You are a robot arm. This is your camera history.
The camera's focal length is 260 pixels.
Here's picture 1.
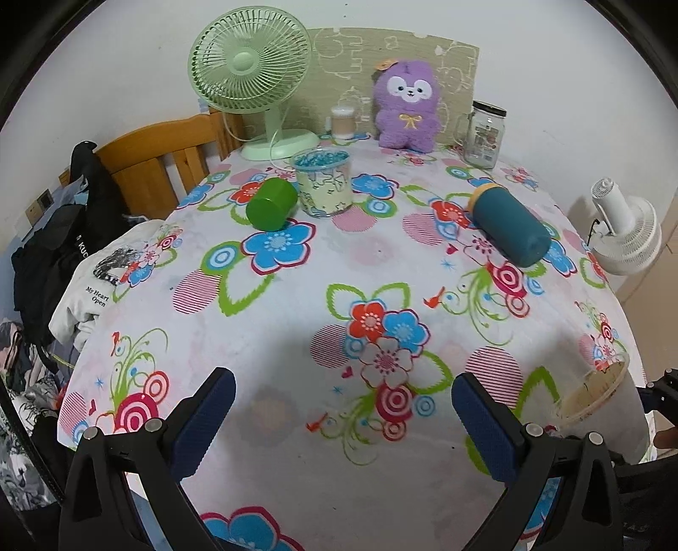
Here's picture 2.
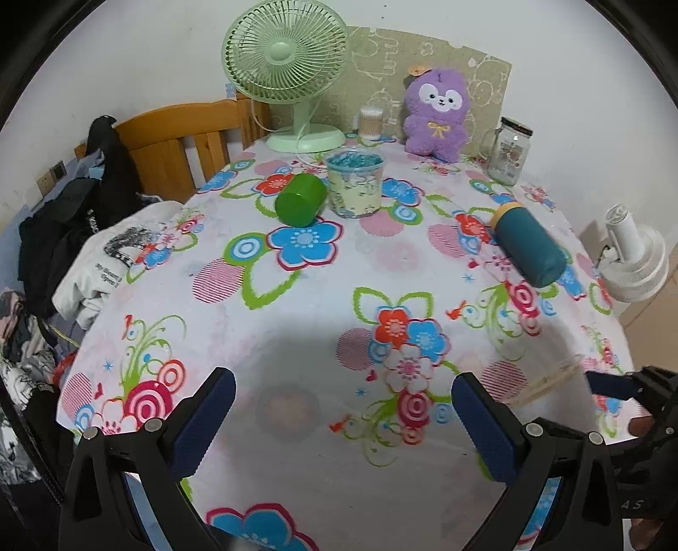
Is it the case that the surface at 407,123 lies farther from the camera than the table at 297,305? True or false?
True
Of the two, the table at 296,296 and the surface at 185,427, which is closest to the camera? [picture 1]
Going with the surface at 185,427.
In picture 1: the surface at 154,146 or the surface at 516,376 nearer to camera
That's the surface at 516,376.
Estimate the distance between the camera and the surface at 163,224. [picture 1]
That's 32.6 cm.
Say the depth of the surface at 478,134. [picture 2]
I'd estimate 48.0 cm.
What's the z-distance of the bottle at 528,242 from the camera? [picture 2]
Close to 24.4 cm.
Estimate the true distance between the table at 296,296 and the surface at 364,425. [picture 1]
12.7 cm
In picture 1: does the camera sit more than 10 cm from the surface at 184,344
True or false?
True
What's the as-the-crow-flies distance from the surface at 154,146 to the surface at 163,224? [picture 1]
Around 46.0 cm, point to point.
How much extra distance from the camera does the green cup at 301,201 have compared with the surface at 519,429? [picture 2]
The green cup at 301,201 sits 20.4 cm further back.
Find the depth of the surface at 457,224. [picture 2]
The camera is 31.9 cm from the surface at 457,224.
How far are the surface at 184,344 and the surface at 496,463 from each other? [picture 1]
Roughly 23.8 cm.
